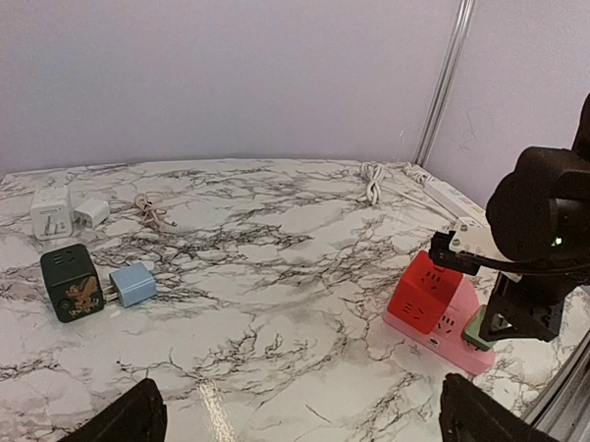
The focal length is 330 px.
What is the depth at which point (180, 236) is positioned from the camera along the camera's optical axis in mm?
456

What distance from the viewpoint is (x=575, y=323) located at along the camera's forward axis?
1.439 ft

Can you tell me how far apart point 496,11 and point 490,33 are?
74mm

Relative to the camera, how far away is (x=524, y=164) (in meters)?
0.17

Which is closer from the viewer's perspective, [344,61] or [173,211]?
[173,211]

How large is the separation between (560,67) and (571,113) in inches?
4.81

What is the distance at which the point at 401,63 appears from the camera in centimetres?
80.9

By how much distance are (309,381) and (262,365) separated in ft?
0.16

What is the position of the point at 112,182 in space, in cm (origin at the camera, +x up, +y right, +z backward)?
(7.3, -33.9, -55.1)

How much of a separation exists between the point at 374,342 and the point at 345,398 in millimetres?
88

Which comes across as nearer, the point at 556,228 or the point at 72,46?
the point at 556,228

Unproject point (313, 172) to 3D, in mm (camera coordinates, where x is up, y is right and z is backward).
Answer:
(112, 43, -758)

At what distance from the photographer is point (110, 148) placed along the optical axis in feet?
1.99

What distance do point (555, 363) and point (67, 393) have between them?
603mm

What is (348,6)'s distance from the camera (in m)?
0.67

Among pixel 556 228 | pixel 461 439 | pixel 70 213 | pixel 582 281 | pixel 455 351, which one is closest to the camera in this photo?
pixel 461 439

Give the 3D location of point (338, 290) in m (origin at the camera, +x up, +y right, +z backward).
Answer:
(-0.090, 0.056, -0.425)

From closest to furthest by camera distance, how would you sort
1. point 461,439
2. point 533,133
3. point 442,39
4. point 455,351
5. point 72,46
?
point 461,439 → point 455,351 → point 72,46 → point 533,133 → point 442,39

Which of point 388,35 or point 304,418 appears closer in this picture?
point 304,418

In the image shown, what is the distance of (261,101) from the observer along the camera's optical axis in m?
0.71

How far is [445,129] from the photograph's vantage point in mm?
936

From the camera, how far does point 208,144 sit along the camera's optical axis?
0.71 metres

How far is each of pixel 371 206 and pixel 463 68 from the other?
0.58 meters
